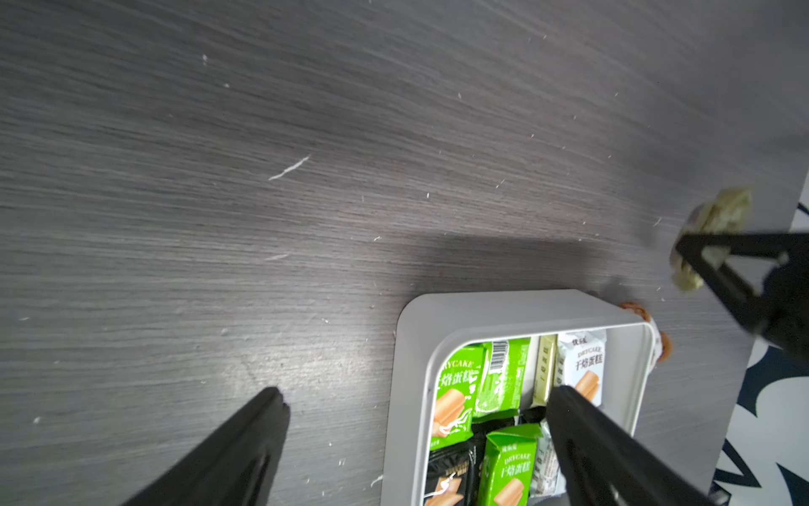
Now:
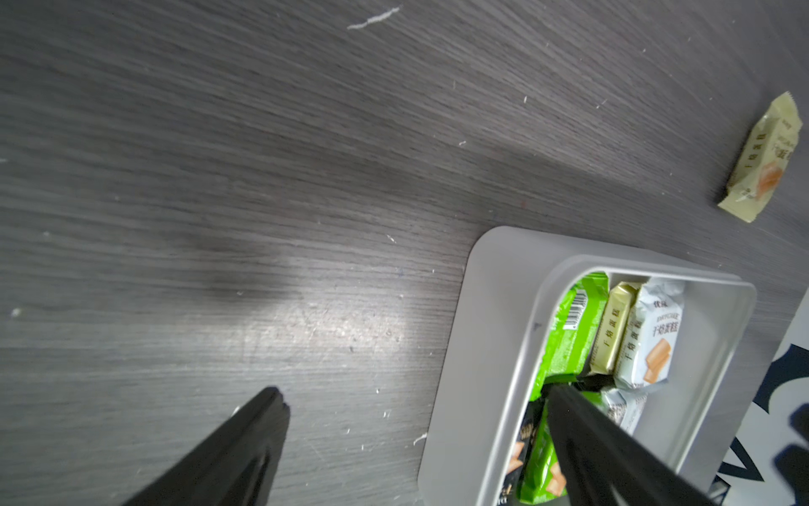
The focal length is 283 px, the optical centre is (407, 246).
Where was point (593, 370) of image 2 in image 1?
[534, 402]
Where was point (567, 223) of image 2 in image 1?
[488, 281]
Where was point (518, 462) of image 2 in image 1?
[459, 496]
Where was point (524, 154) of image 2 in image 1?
[435, 235]
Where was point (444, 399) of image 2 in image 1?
[391, 445]
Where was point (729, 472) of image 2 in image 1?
[727, 479]
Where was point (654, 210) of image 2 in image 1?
[574, 255]
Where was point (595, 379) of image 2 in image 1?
[536, 411]
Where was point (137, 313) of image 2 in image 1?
[124, 409]
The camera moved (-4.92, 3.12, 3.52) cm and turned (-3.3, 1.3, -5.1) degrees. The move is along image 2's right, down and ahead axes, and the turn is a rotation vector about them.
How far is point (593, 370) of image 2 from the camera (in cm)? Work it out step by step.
Same point in image 1: (534, 402)
Lens distortion: small, but non-square pixels can throw off triangulation
Depth by eye ≈ 20.8 cm
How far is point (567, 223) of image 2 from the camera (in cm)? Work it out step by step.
Same point in image 1: (488, 281)
Lens distortion: small
With the camera's turn undone = (488, 281) rotated by (3.3, -1.3, 5.1) degrees = (478, 271)
Shift in x = 478 − 567 = -89 px
Pixels from centre = 478 − 407 = 71 px
Depth = (focal length × move right − pixels from centre × move ahead) / shift = (283 × (-4.92) − 71 × 3.52) / (-89) = (-1392.36 − 249.92) / (-89) = -1642.28 / (-89) = 18.5 cm
